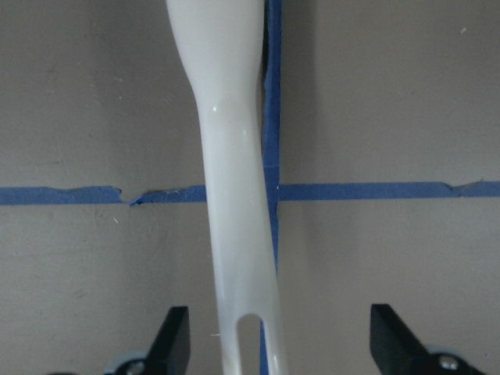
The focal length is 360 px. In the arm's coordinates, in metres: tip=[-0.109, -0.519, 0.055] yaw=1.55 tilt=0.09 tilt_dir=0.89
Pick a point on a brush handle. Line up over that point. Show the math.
Brush handle: at (217, 33)
Where the gripper would land: (279, 320)
Offset right in the picture ≈ -0.023 m
Offset up in the picture ≈ 0.120 m
Picture right, in the arm's axes = (cos(yaw), sin(yaw)) = (cos(1.55), sin(1.55)) = (0.021, 1.000)
Picture up, in the arm's axes = (-sin(yaw), cos(yaw)) = (-1.000, 0.021)
Move = offset right × picture right + offset up × picture up = -0.023 × (0.021, 1.000) + 0.120 × (-1.000, 0.021) = (-0.120, -0.020) m
New position = tip + move = (-0.109, -0.519) + (-0.120, -0.020) = (-0.229, -0.539) m
Length of the move = √((-0.120)² + (-0.020)²) = 0.122 m
Lined up before moving (within 0.02 m)? 0.122 ≥ 0.02, so no
